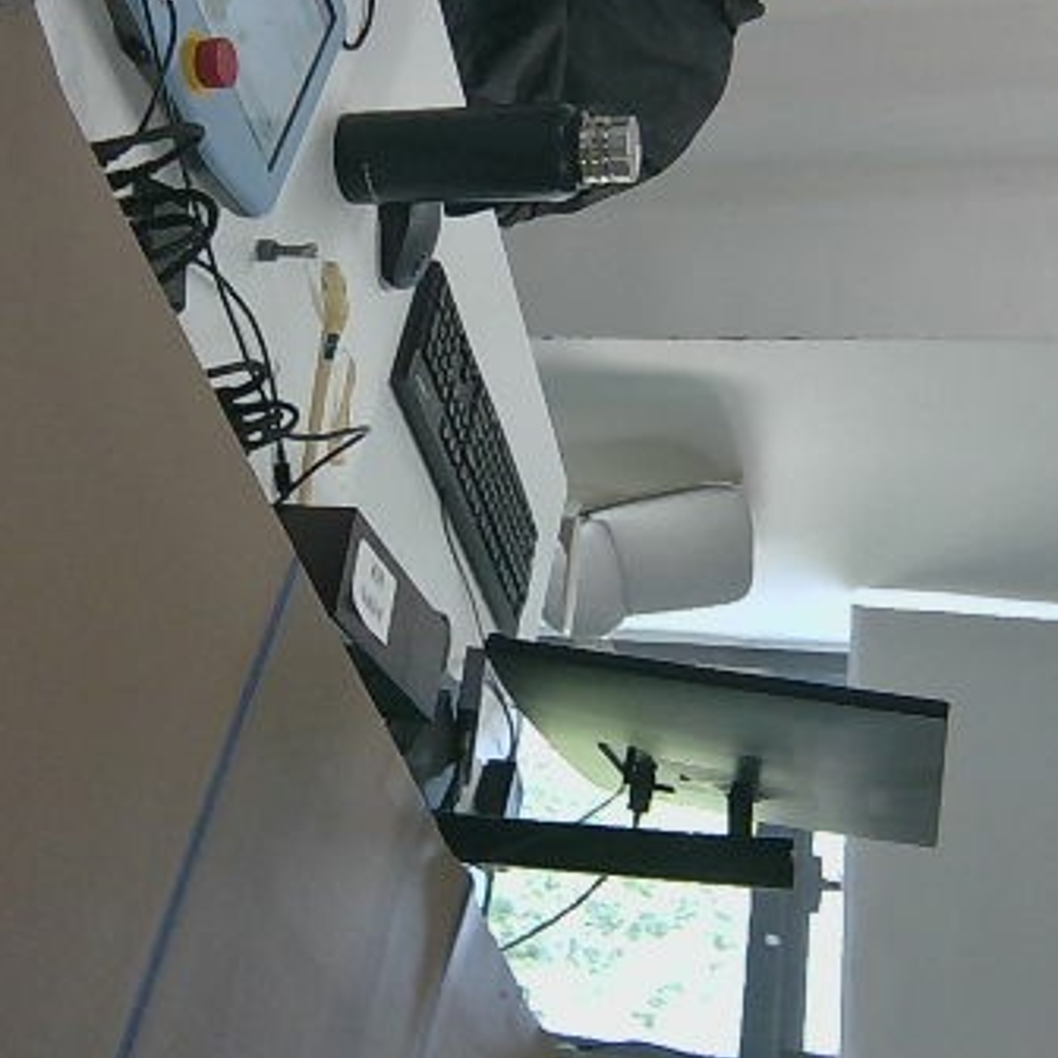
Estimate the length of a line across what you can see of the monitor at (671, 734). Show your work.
True size ≈ 31.5 cm
Edges: (523, 712), (940, 775)
Size in the image = √((940 - 523)² + (775 - 712)²) = 422 px
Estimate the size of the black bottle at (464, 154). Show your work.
True size ≈ 22.9 cm
Edges: (335, 159), (637, 148)
Size in the image = √((637 - 335)² + (159 - 148)²) = 302 px
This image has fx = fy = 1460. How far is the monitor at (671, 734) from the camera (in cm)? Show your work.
Depth = focal length · true size / size in the image = 1460 · 31.5 / 422 = 109.0 cm
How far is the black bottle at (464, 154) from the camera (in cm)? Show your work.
Depth = focal length · true size / size in the image = 1460 · 22.9 / 302 = 110.7 cm
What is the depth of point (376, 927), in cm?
93.2
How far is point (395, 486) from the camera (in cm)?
125.1
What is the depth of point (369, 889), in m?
0.92
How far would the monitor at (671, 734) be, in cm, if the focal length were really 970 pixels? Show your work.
Depth = focal length · true size / size in the image = 970 · 31.5 / 422 = 72.4 cm
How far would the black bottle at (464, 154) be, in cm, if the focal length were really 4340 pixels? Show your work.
Depth = focal length · true size / size in the image = 4340 · 22.9 / 302 = 329.1 cm
